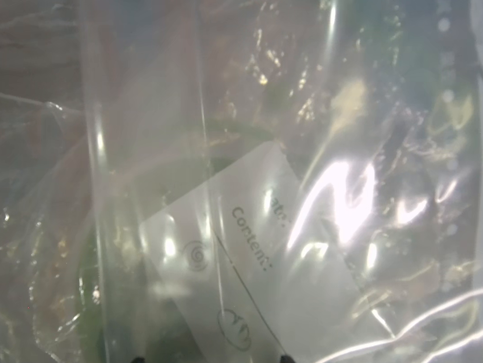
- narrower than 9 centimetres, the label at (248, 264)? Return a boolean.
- true
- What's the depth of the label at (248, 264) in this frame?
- 10.2 centimetres
